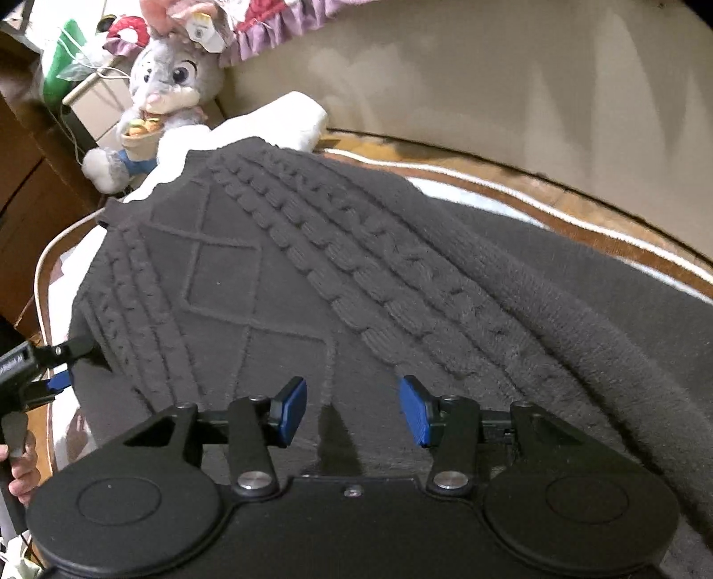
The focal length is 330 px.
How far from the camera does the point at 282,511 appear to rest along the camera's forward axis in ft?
0.164

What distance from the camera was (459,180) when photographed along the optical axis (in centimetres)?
27.3

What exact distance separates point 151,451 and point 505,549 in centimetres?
7.2

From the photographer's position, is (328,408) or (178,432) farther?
(328,408)

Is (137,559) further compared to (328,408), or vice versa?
(328,408)

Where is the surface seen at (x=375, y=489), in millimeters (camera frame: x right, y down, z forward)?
(5, 32, 57)

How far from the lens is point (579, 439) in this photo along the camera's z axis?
0.064 meters

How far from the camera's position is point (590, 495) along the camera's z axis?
0.044m

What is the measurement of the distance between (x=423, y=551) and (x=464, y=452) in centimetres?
3.0

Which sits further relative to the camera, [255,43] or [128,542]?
[255,43]

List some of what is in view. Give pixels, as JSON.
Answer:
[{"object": "grey sweater", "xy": [312, 276]}]

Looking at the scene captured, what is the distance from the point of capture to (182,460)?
61 mm

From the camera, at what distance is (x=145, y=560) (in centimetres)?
3.3

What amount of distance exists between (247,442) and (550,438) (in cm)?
7.6

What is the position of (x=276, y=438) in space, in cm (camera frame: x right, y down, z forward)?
(-2.2, 3.6, 9.4)

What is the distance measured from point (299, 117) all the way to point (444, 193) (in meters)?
0.254

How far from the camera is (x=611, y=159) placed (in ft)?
0.597

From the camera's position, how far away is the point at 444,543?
0.138 ft
